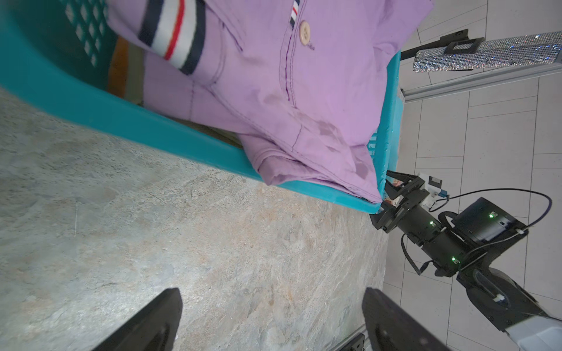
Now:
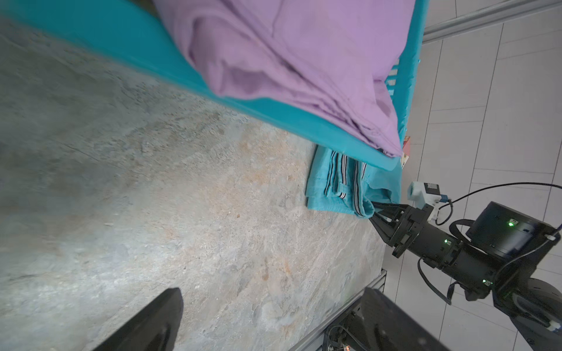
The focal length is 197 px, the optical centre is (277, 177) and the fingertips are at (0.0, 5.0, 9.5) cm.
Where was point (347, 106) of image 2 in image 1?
[333, 177]
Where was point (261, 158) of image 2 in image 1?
[272, 199]
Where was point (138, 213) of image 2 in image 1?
[183, 241]
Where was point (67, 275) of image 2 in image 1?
[134, 285]
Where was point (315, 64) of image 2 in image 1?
[314, 161]
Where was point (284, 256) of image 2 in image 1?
[287, 284]
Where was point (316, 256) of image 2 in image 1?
[315, 287]
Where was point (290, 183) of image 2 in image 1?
[293, 220]
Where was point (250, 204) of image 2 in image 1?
[261, 237]
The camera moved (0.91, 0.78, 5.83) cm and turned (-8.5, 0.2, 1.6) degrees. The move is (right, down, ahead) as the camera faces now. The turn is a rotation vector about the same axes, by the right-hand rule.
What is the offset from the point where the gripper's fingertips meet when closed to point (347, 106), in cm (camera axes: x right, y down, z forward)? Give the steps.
Same point in image 1: (333, 177)
Lens distortion: small, but non-square pixels can throw off triangulation
Depth by eye: about 10.4 cm
Right of the camera: about 3.7 cm
Down from the camera: about -3.5 cm
From the fingertips = (right, down, depth) - fingertips = (3.7, -3.5, 10.4) - (0.0, 5.0, 9.5) = (3.7, -8.5, 0.9) cm
Between the fingers? no
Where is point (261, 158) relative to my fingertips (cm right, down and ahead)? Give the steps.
Same point in image 1: (272, 199)
Lens distortion: small, but non-square pixels can throw off triangulation
Depth by eye: about 21.9 cm
Right of the camera = (x - centre x) * depth / focal length = (261 - 277) * 21.9 / 197 = -1.8 cm
Down from the camera = (y - centre y) * depth / focal length = (158 - 177) * 21.9 / 197 = -2.1 cm
From the fingertips = (right, down, depth) - fingertips = (-1.8, -2.1, 21.9) - (0.0, 5.0, 9.5) = (-1.8, -7.1, 12.4) cm
Between the fingers? no
